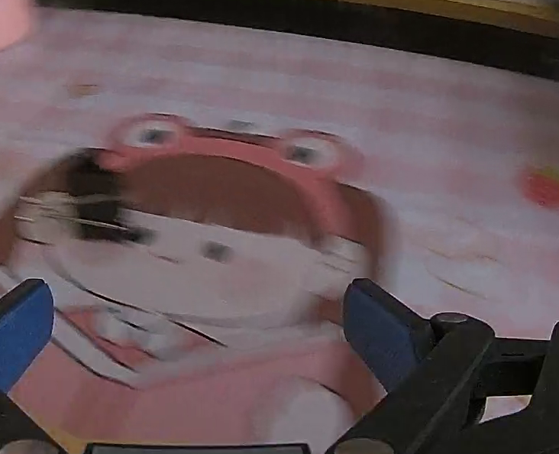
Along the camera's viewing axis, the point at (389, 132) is 33.7 cm out.
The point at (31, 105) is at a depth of 34.9 cm.
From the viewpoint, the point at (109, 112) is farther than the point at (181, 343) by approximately 12.0 cm.
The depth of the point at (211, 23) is 44.3 cm.
